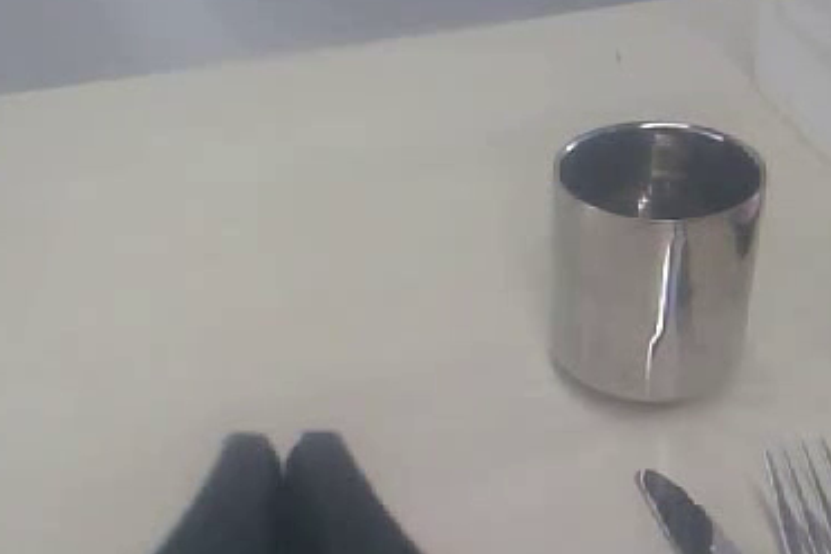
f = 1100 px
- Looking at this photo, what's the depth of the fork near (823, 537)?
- 32.0 centimeters
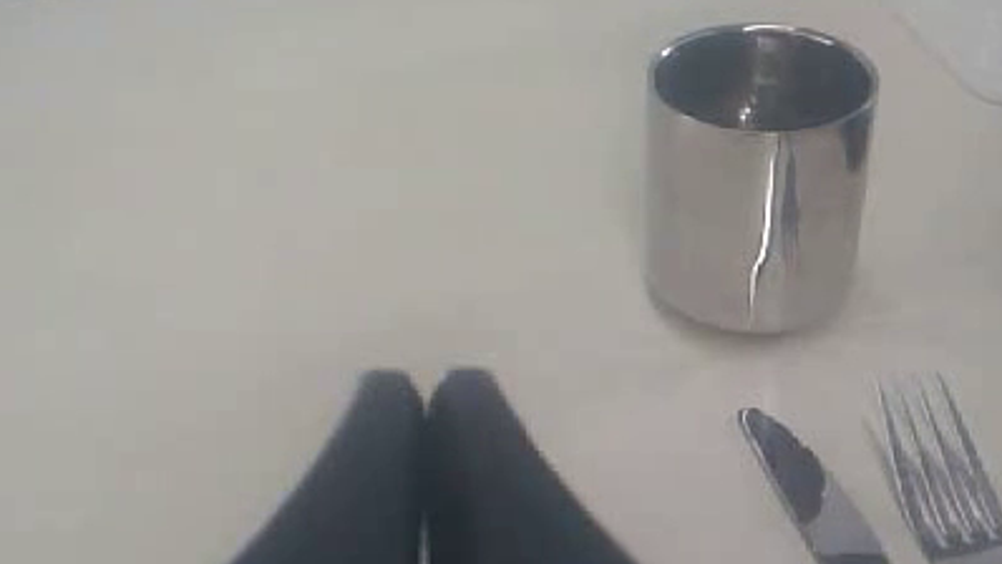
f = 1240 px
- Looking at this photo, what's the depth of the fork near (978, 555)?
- 30.6 centimeters
